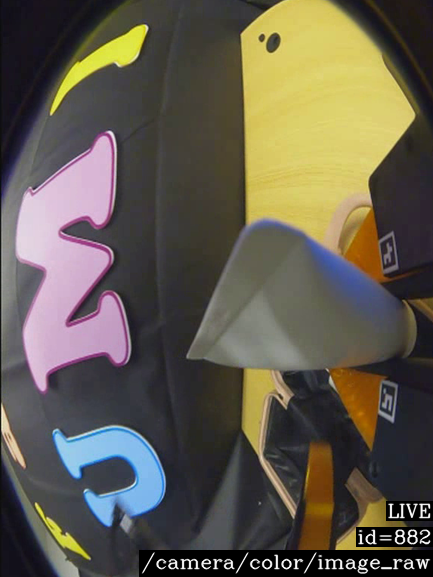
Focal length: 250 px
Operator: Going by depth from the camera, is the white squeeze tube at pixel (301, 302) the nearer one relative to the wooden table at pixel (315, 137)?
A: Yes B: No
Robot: A
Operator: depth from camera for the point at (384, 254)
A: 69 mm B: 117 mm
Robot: A
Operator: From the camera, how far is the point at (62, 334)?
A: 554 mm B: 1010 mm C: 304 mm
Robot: C
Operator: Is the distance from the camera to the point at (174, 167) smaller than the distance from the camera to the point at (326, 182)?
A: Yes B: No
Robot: B
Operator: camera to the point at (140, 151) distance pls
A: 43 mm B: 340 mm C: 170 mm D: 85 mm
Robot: B
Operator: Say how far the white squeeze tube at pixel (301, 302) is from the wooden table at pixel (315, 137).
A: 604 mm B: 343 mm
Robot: B
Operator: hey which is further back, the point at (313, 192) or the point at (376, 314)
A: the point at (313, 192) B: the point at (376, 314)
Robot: A
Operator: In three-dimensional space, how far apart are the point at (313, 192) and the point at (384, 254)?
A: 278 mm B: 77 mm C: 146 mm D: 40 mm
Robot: A
